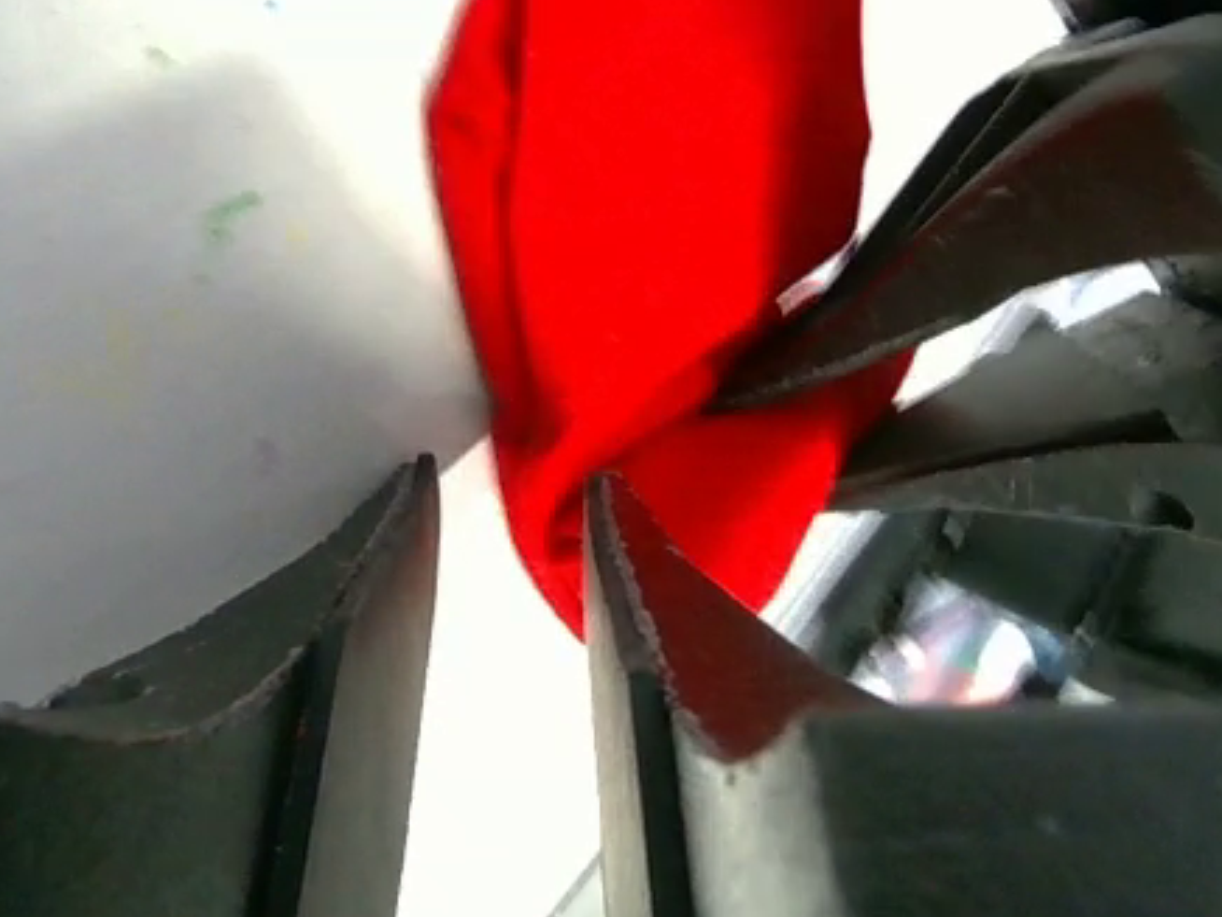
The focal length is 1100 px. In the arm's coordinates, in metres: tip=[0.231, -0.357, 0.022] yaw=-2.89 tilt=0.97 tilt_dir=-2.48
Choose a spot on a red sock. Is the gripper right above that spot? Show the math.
Red sock: at (646, 113)
Where the gripper would land: (438, 457)
Offset right in the image ≈ 0.027 m
Offset up in the image ≈ 0.047 m
Image right, in the arm's axes = (cos(yaw), sin(yaw)) = (cos(-2.89), sin(-2.89)) = (-0.969, -0.249)
Image up, in the arm's axes = (-sin(yaw), cos(yaw)) = (0.249, -0.969)
Move = offset right × image right + offset up × image up = 0.027 × (-0.969, -0.249) + 0.047 × (0.249, -0.969) = (-0.014, -0.052) m
New position = tip + move = (0.231, -0.357) + (-0.014, -0.052) = (0.217, -0.409) m
Distance to move = √((-0.014)² + (-0.052)²) = 0.054 m
Lined up (within 0.02 m)? 0.054 ≥ 0.02, so no
